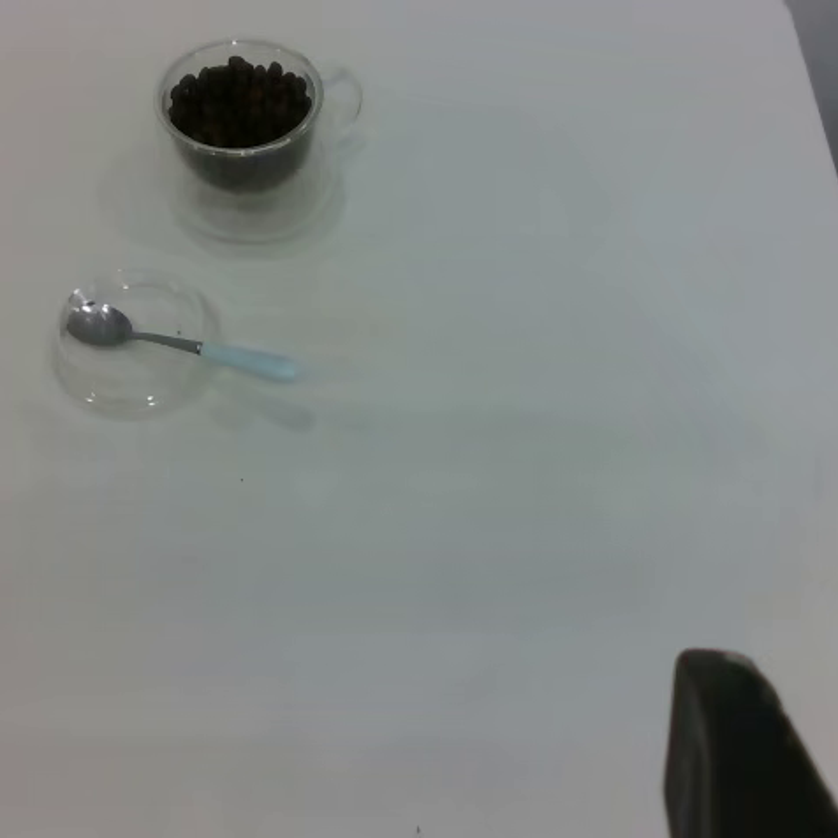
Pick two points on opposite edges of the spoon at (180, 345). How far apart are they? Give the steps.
Physical span ≈ 12.5 cm
Edges: (67, 317), (296, 374)
Span in the image = √((296 − 67)² + (374 − 317)²) = 236 px
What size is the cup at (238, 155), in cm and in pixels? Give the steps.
Physical span ≈ 11.0 cm
Edges: (212, 235), (277, 44)
Span in the image = √((277 − 212)² + (235 − 44)²) = 202 px
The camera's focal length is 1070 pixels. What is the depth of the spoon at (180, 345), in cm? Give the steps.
Depth = focal length × physical span ÷ span in the image = 1070 × 12.5 ÷ 236 = 56.7 cm
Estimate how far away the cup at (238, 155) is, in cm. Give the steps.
Depth = focal length × physical span ÷ span in the image = 1070 × 11.0 ÷ 202 = 58.3 cm
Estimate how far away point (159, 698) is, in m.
0.469
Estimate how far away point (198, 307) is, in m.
0.581
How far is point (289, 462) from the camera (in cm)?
53.3
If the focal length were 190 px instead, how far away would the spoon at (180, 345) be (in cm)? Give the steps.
Depth = focal length × physical span ÷ span in the image = 190 × 12.5 ÷ 236 = 10.1 cm
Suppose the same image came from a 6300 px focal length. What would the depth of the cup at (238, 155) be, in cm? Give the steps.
Depth = focal length × physical span ÷ span in the image = 6300 × 11.0 ÷ 202 = 343.1 cm
